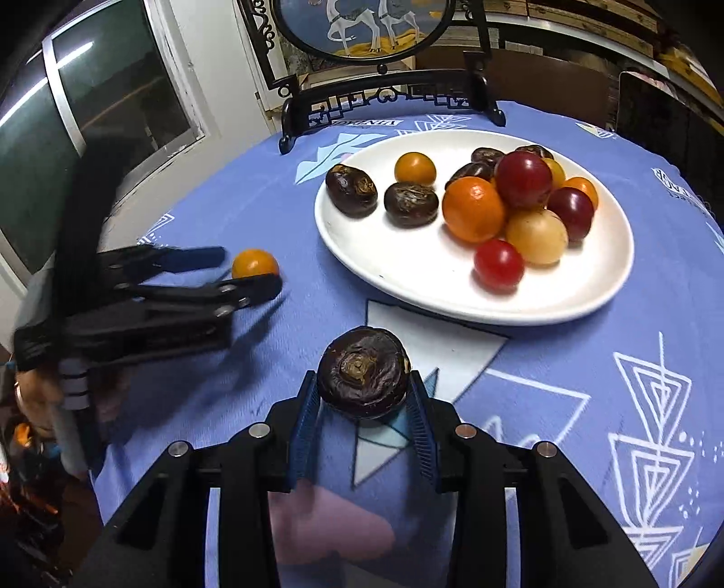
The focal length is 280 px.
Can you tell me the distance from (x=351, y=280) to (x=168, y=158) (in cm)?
133.9

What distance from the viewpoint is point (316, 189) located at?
28.5cm

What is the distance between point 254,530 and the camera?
0.133 feet

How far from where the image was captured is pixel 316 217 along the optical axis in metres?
0.182

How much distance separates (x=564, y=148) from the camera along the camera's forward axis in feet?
0.912

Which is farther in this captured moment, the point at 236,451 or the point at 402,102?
the point at 402,102

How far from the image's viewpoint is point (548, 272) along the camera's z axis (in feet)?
0.507

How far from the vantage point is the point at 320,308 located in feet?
0.594

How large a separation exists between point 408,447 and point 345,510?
0.044 metres

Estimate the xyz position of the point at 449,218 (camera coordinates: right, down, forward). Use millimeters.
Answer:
(58, -60, 176)

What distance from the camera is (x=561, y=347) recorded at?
130mm

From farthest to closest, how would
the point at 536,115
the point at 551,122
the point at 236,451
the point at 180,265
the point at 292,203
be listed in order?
the point at 536,115
the point at 551,122
the point at 292,203
the point at 180,265
the point at 236,451

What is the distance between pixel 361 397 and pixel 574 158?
402mm

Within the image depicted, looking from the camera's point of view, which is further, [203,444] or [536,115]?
[536,115]

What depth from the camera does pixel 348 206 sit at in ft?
0.673

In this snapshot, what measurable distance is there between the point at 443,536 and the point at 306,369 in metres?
0.116

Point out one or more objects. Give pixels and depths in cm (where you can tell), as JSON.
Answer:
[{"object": "white plate", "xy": [407, 281]}, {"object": "dark brown water chestnut", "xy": [364, 373]}, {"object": "window", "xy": [91, 113]}, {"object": "black carved stand", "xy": [383, 97], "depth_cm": 39.3}]

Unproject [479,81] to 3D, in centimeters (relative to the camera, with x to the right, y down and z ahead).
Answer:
(20.2, -39.8, 33.6)
